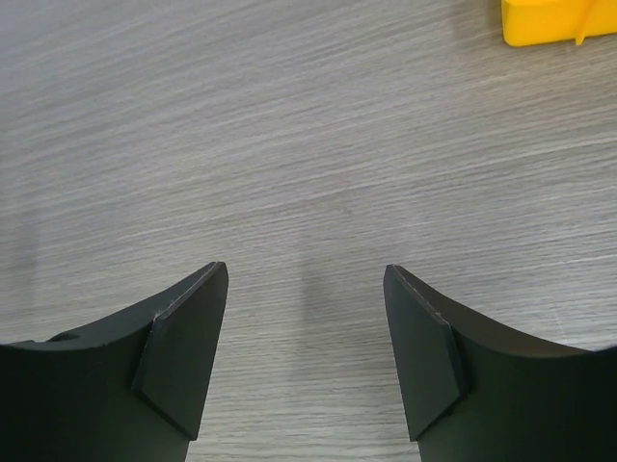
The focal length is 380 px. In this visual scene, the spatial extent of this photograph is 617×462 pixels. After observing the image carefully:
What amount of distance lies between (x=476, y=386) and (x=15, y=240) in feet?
1.273

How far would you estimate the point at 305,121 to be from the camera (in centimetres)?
27.0

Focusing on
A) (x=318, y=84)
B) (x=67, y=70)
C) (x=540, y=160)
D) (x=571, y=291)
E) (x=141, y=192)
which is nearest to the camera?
(x=571, y=291)

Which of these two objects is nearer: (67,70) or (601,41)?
(601,41)

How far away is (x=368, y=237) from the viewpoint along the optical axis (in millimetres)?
234

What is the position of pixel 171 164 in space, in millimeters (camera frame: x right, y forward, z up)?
(-109, 296, 52)

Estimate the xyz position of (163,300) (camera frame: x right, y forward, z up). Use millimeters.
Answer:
(-40, 103, -19)

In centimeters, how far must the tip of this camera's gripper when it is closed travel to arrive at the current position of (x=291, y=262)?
9.6

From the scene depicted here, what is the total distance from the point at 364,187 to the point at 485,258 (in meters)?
0.083

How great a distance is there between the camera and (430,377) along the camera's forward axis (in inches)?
3.75

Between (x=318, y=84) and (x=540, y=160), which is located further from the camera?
(x=318, y=84)

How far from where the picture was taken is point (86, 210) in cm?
31.1

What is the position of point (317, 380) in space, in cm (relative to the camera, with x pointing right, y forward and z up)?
(0.5, 22.1, -8.8)

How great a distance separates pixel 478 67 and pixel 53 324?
14.16 inches

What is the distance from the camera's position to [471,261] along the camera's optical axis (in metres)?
0.213

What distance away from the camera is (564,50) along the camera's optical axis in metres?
0.228

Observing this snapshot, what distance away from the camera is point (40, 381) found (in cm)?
5.1

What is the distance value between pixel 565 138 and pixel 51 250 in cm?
38.1

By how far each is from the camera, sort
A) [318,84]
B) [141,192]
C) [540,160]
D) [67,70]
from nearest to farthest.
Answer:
[540,160] → [318,84] → [141,192] → [67,70]

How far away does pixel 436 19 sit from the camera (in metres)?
0.259

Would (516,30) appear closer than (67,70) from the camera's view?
Yes

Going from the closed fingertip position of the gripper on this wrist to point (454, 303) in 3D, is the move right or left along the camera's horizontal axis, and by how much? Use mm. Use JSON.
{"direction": "right", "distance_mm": 43}

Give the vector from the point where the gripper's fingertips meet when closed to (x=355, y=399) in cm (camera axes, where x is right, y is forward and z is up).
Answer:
(2.8, 6.3, -7.8)

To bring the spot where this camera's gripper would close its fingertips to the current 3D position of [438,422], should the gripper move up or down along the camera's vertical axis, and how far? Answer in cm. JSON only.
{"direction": "down", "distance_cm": 2.8}

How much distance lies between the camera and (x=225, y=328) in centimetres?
24.7

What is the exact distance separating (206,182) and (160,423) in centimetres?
21.4

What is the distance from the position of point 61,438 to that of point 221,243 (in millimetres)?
208
